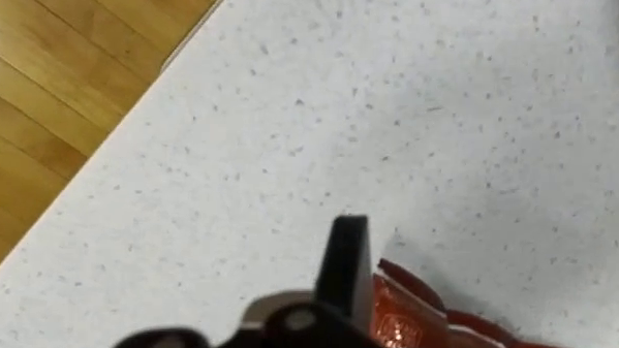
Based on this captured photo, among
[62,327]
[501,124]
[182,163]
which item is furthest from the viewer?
[62,327]

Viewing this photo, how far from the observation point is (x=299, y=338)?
11.0cm

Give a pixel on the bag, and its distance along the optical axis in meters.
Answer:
(477, 341), 0.326 meters

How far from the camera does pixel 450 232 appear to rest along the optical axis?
333mm

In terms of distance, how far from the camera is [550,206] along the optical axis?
322 mm

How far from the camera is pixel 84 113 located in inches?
51.61

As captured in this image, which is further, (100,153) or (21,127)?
(21,127)

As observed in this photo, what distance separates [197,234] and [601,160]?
0.588ft

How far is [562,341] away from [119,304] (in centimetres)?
21.0

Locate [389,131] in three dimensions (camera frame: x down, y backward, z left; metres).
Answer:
(-0.018, -0.312, -0.033)

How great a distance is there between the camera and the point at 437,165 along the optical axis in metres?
0.32

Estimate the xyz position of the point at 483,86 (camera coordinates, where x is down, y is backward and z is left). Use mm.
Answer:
(-36, -299, -70)

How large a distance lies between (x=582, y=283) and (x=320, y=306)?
0.844ft

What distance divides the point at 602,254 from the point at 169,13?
0.99 metres

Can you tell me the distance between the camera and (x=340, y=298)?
0.13m

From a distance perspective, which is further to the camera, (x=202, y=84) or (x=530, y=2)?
(x=202, y=84)

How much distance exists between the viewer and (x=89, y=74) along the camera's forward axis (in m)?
1.27

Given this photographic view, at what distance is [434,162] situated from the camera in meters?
0.32
